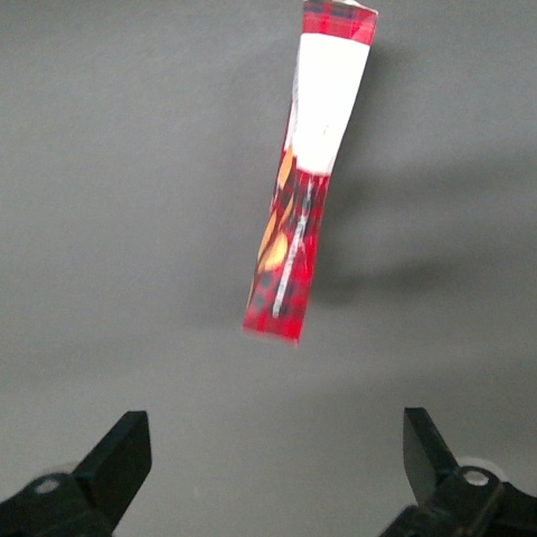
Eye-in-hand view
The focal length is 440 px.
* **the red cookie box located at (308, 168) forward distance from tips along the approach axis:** 4.5 inches.
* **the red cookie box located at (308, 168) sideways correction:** Right 0.6 inches.
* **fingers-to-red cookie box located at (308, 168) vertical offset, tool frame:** Up 3.9 inches.
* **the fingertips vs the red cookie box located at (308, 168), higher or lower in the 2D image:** Lower.
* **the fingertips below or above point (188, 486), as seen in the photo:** Above.
